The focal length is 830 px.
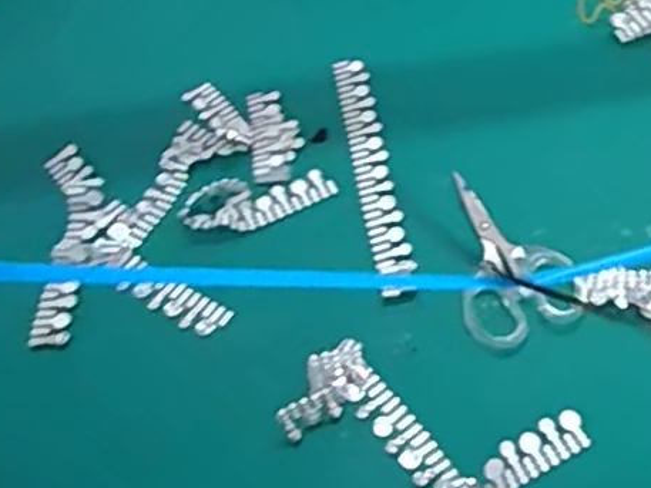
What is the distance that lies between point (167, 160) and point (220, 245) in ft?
0.253

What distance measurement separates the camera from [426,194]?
501 mm

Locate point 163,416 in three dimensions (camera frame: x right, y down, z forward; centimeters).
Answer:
(-8.5, 9.1, 46.4)

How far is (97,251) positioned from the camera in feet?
1.666

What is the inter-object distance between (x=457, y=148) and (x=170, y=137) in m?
0.189

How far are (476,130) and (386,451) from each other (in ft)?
0.715

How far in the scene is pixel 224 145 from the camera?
54.2 cm

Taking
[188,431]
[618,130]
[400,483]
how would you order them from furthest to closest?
[618,130], [188,431], [400,483]

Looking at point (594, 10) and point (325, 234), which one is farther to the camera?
point (594, 10)

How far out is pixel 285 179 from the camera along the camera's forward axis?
524 mm

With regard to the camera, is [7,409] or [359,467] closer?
[359,467]

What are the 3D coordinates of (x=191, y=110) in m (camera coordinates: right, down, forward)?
(-0.089, -0.091, 0.571)

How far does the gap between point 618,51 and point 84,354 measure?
389 mm

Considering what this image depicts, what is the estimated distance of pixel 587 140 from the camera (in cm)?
51.4

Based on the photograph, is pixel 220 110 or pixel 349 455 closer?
pixel 349 455

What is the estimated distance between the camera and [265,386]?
45.6 cm

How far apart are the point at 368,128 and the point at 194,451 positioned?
0.222 metres

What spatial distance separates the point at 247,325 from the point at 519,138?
0.680 ft

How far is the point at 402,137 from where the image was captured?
1.732ft

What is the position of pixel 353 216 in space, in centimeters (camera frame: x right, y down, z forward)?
(1.8, -1.7, 50.2)

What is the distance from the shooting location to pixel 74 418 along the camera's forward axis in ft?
1.552

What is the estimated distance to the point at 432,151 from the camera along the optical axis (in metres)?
0.519

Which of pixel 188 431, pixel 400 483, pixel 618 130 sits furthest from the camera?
pixel 618 130
